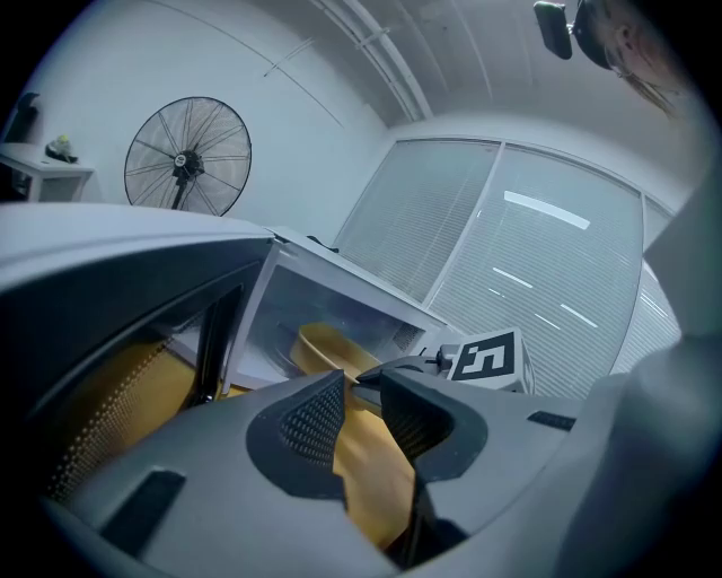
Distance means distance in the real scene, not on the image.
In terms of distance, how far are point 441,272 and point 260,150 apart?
160.5 cm

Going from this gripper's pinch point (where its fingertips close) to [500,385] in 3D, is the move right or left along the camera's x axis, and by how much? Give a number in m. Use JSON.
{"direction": "right", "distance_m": 0.081}

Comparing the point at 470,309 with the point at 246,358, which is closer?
the point at 246,358

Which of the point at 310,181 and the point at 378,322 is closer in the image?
the point at 378,322

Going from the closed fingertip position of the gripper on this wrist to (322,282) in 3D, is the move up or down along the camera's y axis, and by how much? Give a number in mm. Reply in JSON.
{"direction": "up", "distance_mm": 59}

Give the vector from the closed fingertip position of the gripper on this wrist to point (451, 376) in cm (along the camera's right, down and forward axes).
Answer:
(6.8, 2.2, 1.4)

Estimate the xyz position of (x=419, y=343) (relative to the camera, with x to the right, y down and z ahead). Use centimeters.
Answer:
(11.0, 10.9, 31.1)

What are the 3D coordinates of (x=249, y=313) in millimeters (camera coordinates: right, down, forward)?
(-134, 31, 181)

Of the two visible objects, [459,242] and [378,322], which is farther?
[459,242]

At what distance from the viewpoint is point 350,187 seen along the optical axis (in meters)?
1.523

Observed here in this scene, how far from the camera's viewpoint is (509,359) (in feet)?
0.313

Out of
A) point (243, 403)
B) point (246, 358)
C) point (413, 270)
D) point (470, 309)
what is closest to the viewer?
point (243, 403)

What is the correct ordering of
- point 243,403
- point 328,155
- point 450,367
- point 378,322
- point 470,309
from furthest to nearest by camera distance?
1. point 328,155
2. point 470,309
3. point 378,322
4. point 450,367
5. point 243,403

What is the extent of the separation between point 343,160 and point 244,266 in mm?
1760

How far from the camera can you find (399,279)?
3.693 feet

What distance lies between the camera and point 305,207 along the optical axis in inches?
54.44

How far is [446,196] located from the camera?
1.045 meters

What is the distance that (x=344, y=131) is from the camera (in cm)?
129.3

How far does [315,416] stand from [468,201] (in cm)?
128.8

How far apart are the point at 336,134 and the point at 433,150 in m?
0.896

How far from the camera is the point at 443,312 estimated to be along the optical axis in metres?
0.899

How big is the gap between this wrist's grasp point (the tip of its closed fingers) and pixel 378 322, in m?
0.311

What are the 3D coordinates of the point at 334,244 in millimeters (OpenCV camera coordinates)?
(-267, -419, 1615)

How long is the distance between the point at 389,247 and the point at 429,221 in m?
0.336

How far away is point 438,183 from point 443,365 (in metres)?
1.367

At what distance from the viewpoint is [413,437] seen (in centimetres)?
6.5

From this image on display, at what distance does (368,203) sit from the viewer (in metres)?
1.475
